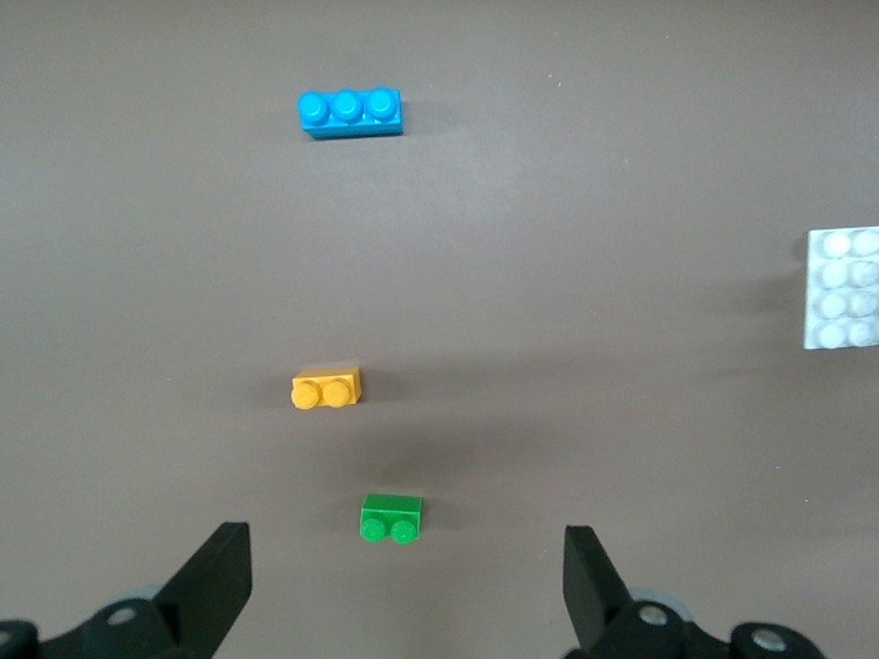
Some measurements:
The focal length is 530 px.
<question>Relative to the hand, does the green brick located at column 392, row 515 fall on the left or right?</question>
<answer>Left</answer>
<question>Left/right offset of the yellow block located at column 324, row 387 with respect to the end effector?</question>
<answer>11.0 cm left</answer>
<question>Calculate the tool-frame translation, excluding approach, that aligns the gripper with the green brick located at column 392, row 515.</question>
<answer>4.5 cm left, 16.4 cm down</answer>
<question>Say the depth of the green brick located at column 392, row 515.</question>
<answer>56.5 cm</answer>
